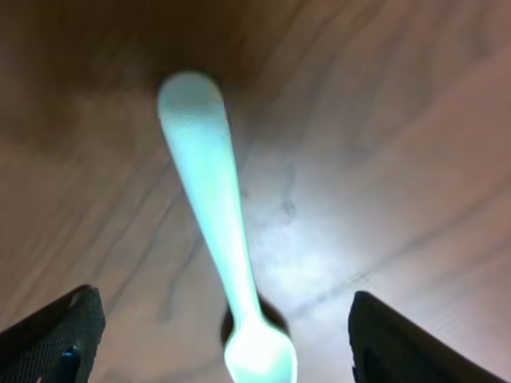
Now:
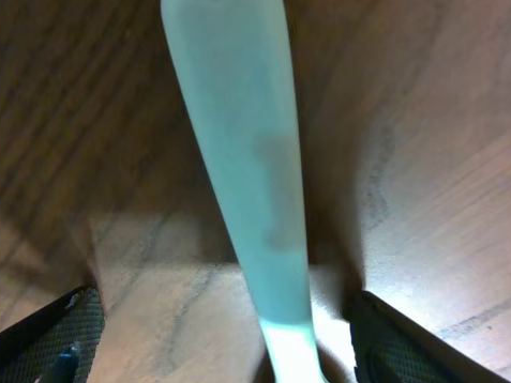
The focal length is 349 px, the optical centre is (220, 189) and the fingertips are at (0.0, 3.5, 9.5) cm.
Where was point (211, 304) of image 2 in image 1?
[194, 272]
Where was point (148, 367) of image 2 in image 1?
[152, 318]
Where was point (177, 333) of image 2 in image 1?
[171, 293]
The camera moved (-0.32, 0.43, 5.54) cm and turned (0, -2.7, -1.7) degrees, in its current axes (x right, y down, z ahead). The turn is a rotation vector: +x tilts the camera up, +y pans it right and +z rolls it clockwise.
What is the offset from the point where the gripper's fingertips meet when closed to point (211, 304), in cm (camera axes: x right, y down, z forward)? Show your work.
Match in image 1: (194, 272)
Lens distortion: small
Corrected for the turn = (194, 272) rotated by (0, 2.7, 1.7) degrees = (208, 271)
Disparity in y = 271 - 304 = -33 px
Pixels from centre = 271 - 189 = 82 px
Depth = (focal length * move down - pixels from centre * move ahead) / disparity = (349 * 0.43 - 82 * 5.54) / (-33) = (150.07 - 454.28) / (-33) = -304.21 / (-33) = 9.2 cm
Right of the camera = (x - centre x) * depth / focal length = (211 - 220) * 9.2 / 349 = -0.2 cm
Down from the camera = (y - centre y) * depth / focal length = (304 - 189) * 9.2 / 349 = 3.0 cm
Offset = (right, down, depth) - fingertips = (-0.2, 3.0, 9.2) - (0.0, 3.5, 9.5) = (-0.2, -0.5, -0.3) cm
Between the fingers? yes
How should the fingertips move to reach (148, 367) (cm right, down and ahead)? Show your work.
Match in image 1: (152, 318)
Lens distortion: small
Corrected for the turn = (152, 318) rotated by (0, 2.7, 1.7) degrees = (165, 315)
Disparity in y = 315 - 367 = -52 px
Pixels from centre = 315 - 189 = 126 px
Depth = (focal length * move down - pixels from centre * move ahead) / disparity = (349 * 0.43 - 126 * 5.54) / (-52) = (150.07 - 698.04) / (-52) = -547.97 / (-52) = 10.5 cm
Right of the camera = (x - centre x) * depth / focal length = (148 - 220) * 10.5 / 349 = -2.2 cm
Down from the camera = (y - centre y) * depth / focal length = (367 - 189) * 10.5 / 349 = 5.4 cm
Offset = (right, down, depth) - fingertips = (-2.2, 5.4, 10.5) - (0.0, 3.5, 9.5) = (-2.2, 1.9, 1.0) cm
Between the fingers? no
